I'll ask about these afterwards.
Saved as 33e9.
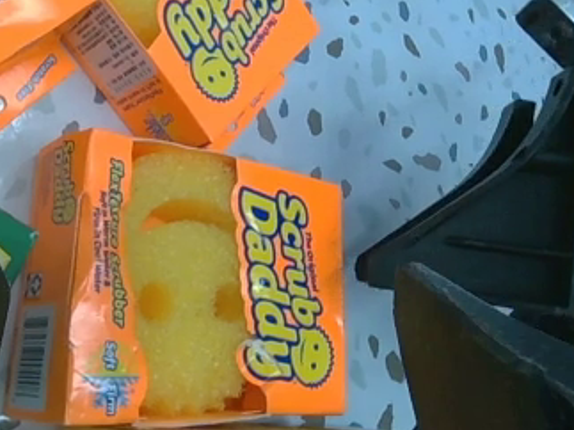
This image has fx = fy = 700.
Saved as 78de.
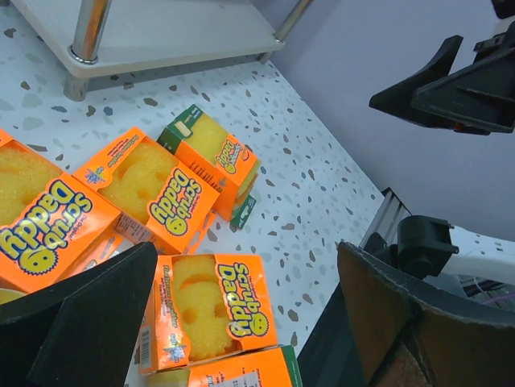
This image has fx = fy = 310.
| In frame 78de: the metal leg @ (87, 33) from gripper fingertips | 31.6 centimetres. |
